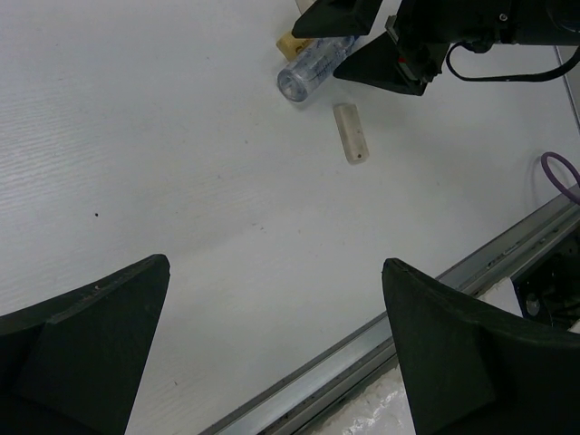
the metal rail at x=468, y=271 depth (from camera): 41.6 cm
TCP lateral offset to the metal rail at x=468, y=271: right by 22.1 cm
